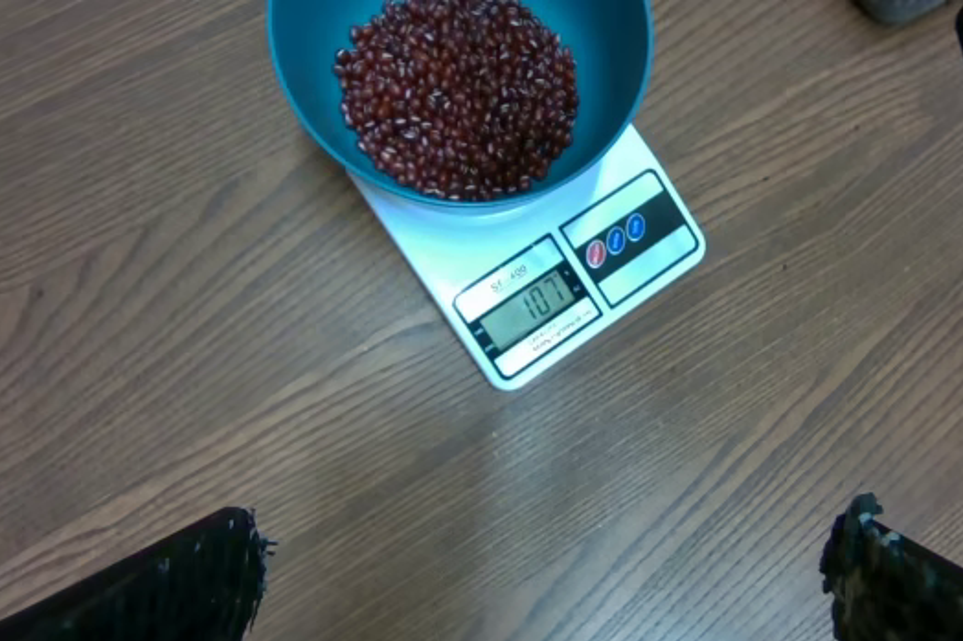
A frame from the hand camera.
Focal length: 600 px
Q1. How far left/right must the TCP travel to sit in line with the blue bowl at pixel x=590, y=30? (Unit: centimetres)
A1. 2.0 cm right

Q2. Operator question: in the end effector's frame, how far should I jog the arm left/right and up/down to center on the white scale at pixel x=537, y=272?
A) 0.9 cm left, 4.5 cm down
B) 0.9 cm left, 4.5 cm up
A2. A) 0.9 cm left, 4.5 cm down

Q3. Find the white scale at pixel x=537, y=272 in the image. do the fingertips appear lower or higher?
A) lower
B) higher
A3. A) lower

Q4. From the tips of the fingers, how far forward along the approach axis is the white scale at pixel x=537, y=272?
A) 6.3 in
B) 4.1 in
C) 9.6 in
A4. C) 9.6 in

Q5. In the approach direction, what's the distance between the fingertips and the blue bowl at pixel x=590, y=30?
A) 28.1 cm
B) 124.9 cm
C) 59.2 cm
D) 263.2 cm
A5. A) 28.1 cm

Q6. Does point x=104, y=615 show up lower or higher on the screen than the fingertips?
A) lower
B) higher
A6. A) lower

